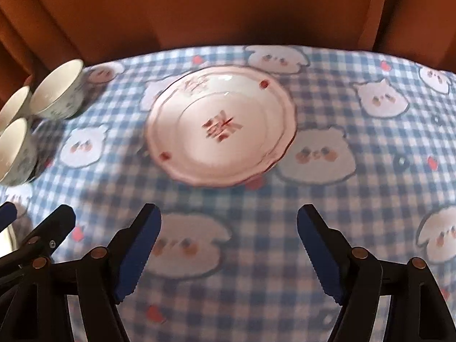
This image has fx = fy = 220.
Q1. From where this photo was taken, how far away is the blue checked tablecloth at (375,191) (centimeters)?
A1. Around 21.6 cm

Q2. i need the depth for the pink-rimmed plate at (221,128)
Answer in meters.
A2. Around 0.274 m

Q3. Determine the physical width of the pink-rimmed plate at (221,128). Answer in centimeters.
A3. Around 17.3 cm

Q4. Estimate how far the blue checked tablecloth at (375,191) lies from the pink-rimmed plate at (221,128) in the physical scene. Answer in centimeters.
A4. Around 20.3 cm

